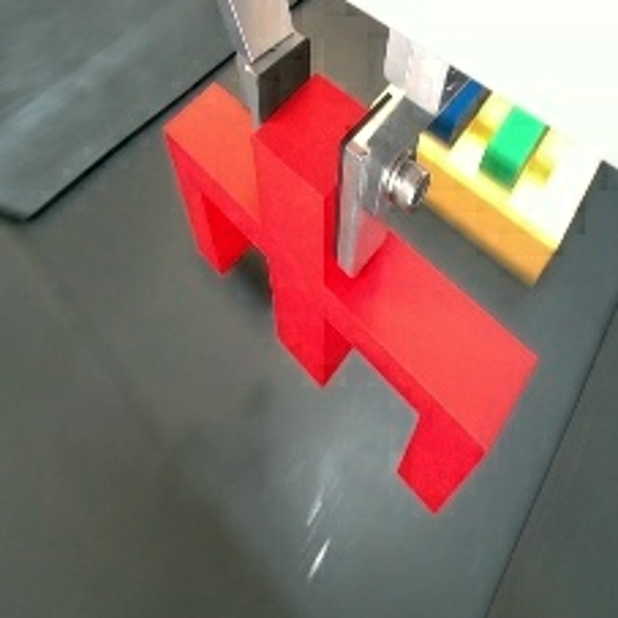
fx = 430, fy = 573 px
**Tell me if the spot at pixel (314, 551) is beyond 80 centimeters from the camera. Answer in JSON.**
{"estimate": false}

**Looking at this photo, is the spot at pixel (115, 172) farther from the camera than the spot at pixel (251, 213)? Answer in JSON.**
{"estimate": true}

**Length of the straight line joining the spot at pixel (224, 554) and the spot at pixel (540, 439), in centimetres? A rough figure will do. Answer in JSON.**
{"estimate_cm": 30}

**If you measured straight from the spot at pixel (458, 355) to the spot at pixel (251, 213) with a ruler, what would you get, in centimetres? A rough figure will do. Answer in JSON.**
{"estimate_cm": 8}

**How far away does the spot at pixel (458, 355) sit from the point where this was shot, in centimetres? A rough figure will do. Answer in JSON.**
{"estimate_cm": 13}

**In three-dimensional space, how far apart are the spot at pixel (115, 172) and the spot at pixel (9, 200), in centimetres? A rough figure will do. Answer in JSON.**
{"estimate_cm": 12}

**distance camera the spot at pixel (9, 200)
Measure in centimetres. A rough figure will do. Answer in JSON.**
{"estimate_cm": 47}

